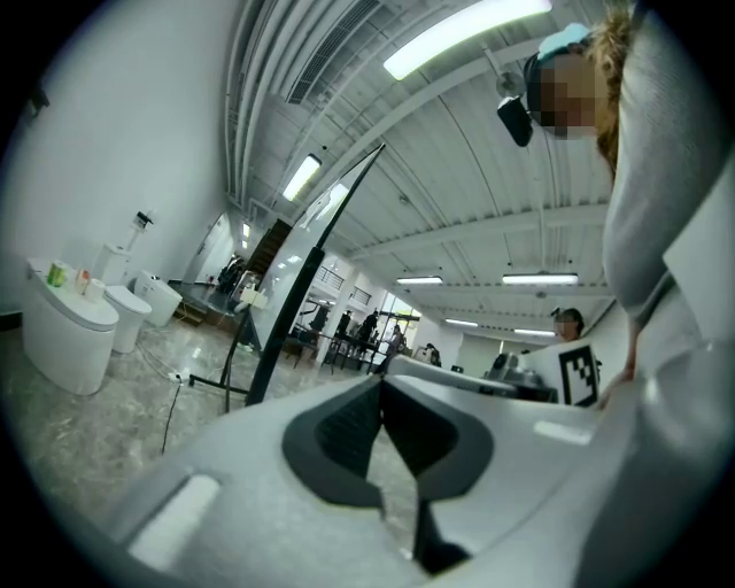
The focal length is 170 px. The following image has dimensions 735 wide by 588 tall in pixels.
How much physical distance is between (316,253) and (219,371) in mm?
1953

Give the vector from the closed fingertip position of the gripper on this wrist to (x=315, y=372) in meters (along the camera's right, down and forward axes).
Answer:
(-1.046, 1.377, 2.708)

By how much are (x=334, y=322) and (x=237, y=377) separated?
2.573 metres

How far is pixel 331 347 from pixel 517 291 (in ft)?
13.901

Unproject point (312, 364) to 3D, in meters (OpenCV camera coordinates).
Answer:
(-1.231, 1.470, 3.244)

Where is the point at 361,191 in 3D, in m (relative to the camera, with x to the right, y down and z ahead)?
(-0.180, -1.419, 2.234)

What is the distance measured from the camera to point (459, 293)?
3868 millimetres

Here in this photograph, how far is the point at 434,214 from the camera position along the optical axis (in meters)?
2.174

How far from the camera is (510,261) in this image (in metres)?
2.344

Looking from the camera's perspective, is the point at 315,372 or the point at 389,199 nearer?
the point at 389,199

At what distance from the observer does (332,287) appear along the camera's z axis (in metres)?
4.173

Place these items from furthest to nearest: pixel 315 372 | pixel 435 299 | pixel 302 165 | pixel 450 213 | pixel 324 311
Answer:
pixel 435 299 > pixel 324 311 > pixel 315 372 > pixel 450 213 > pixel 302 165

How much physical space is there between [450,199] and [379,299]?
2.950m

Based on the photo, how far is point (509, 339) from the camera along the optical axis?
3771 mm

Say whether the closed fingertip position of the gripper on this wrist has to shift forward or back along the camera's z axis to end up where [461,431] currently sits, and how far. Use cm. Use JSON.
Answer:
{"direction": "back", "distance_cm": 5.7}

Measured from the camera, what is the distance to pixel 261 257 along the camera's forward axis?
13.778 ft

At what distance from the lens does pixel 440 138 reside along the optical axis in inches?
48.09

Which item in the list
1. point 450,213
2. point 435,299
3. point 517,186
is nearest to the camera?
point 517,186

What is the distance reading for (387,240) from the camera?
3.228 metres

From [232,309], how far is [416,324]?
444.3cm

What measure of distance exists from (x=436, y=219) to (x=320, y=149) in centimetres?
178.4

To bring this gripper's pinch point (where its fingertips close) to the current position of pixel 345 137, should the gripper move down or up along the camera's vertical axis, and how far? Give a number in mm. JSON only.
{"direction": "up", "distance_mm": 1742}

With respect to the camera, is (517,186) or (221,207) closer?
(517,186)

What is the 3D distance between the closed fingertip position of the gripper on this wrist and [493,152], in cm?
196.9

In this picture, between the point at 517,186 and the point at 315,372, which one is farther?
the point at 315,372

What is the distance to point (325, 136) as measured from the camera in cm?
153.5

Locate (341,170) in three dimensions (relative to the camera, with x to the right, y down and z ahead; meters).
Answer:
(-0.419, -1.579, 1.963)
